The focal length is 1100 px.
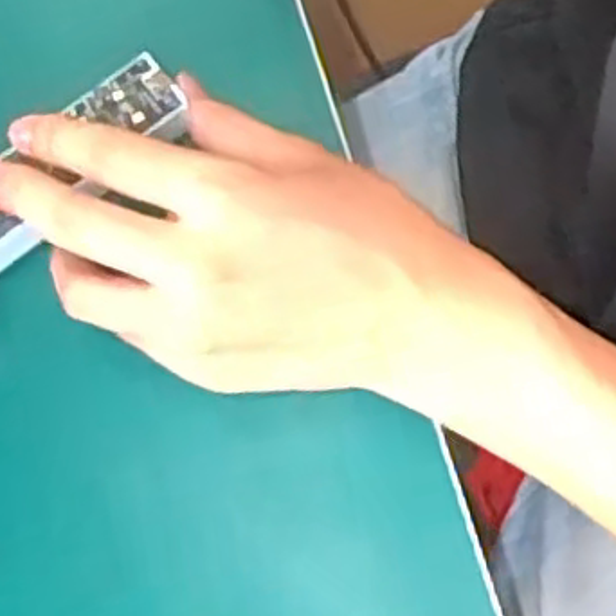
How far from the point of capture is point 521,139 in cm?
53.2

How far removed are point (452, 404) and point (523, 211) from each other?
0.619ft

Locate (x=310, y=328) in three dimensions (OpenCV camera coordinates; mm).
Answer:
(1, 6, 352)

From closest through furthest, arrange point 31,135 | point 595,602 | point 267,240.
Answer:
point 267,240
point 31,135
point 595,602

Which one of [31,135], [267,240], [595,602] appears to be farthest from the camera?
[595,602]

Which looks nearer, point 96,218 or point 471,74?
point 96,218

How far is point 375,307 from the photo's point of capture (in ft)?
1.15

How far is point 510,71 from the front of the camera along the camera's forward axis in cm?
53.5

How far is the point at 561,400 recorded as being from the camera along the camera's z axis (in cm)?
35.2

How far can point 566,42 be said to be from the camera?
0.53 m

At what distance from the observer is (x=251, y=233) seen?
1.093 feet

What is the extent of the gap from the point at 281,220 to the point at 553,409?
0.11 metres

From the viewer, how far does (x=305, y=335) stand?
1.162 feet

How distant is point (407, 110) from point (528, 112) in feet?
0.27

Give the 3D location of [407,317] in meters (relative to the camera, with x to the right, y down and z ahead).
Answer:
(0.032, 0.003, 0.353)

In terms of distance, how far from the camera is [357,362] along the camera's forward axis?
1.196ft

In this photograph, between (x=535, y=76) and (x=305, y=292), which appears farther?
(x=535, y=76)

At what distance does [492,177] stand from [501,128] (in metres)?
0.03

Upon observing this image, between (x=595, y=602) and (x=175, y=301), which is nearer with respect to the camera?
(x=175, y=301)

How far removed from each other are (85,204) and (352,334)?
95mm

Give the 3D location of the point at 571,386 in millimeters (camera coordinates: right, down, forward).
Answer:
(85, 25, 352)

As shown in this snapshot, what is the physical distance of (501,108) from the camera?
535mm

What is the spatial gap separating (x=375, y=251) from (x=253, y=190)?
4.3 cm
